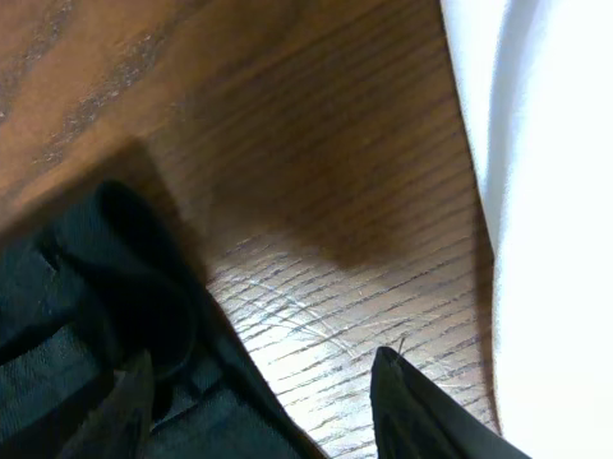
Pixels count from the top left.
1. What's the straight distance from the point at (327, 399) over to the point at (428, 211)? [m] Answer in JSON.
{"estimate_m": 0.065}
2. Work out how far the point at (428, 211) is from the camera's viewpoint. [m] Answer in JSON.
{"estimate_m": 0.116}
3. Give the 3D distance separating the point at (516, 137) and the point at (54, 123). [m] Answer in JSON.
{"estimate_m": 0.127}
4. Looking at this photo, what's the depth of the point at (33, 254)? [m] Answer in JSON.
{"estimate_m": 0.115}
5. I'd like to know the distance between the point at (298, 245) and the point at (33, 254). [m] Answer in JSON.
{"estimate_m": 0.079}
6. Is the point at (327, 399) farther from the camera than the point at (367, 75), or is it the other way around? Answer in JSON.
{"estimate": "point at (327, 399)"}
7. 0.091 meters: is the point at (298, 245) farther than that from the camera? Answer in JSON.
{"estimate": true}
